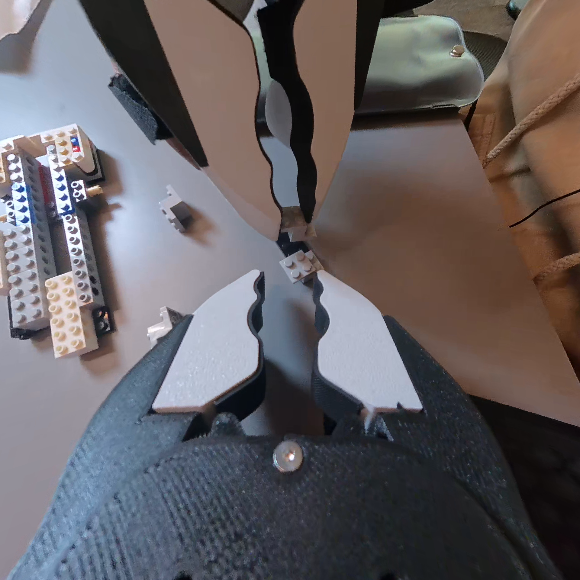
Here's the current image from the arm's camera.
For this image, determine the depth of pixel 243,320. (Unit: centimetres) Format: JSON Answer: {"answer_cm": 9.1}
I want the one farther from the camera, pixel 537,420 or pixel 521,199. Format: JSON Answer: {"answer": "pixel 521,199"}
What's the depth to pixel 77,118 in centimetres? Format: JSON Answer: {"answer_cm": 19.5}
